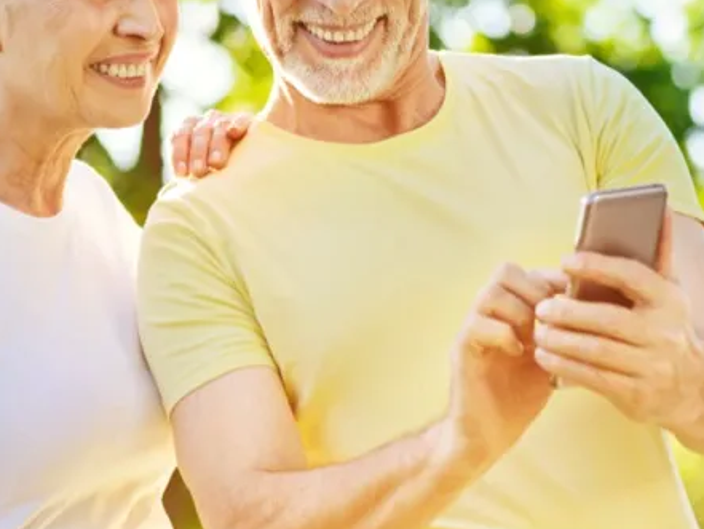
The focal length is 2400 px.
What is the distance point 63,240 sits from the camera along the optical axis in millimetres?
3261

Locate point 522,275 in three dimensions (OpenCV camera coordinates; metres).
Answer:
(0.18, 0.01, 2.56)

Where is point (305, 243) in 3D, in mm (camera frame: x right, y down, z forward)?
(-59, -26, 3067)

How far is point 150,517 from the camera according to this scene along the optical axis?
130 inches

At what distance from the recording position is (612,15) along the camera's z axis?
1062 centimetres

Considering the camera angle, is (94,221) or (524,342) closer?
(524,342)

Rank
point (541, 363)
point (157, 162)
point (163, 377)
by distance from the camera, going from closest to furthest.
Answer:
point (541, 363)
point (163, 377)
point (157, 162)

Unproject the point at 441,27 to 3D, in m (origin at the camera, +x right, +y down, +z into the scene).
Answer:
(0.32, -0.84, 8.58)

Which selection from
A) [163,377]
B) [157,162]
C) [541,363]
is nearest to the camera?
[541,363]

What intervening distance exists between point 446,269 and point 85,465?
0.54m

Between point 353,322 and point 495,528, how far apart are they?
316 millimetres

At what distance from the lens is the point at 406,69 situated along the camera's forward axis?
3.13 meters

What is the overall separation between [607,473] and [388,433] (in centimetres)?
27

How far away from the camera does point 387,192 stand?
3.09m

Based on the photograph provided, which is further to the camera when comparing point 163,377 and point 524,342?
point 163,377

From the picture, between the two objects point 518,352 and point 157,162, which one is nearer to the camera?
point 518,352

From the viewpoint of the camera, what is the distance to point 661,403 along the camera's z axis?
2615 millimetres

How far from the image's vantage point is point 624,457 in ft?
9.78

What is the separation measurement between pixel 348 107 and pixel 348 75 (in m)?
0.11

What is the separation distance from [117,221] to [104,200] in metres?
0.04

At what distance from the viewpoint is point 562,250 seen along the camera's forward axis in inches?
119

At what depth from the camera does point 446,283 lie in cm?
301

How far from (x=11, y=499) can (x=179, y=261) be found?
377 millimetres
